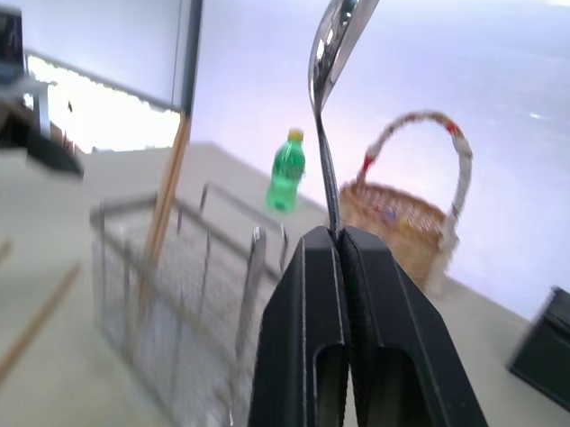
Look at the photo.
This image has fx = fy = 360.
Seen from the camera, the surface at [401, 228] lies further off than the surface at [345, 18] by about 41.7 cm.
From where the picture was taken, the surface at [403, 198] is about 64.9 cm away.
The offset in depth of the surface at [31, 149] relative to the surface at [262, 351] is 22.1 cm.
In camera coordinates, the surface at [128, 361] has a depth of 33.9 cm.
